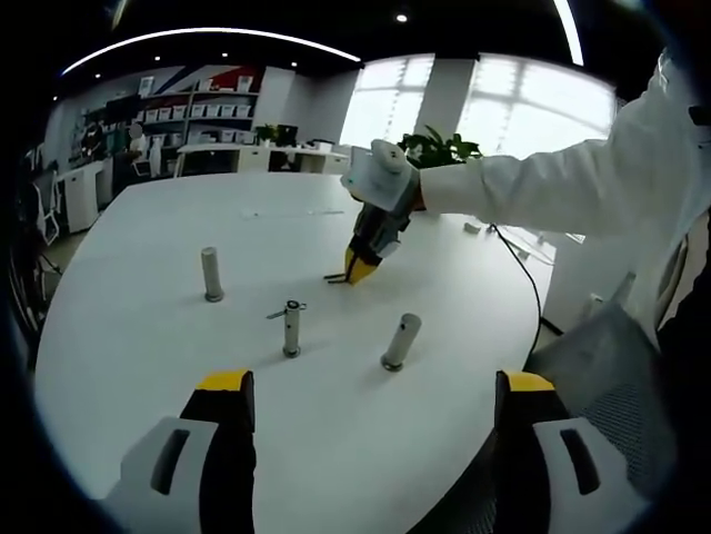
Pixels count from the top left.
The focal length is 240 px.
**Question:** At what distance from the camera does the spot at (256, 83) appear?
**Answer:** 340.4 cm

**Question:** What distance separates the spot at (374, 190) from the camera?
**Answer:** 24.6 cm

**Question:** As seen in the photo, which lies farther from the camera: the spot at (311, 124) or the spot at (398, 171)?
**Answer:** the spot at (311, 124)

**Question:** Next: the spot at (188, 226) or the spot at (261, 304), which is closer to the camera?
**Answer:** the spot at (261, 304)

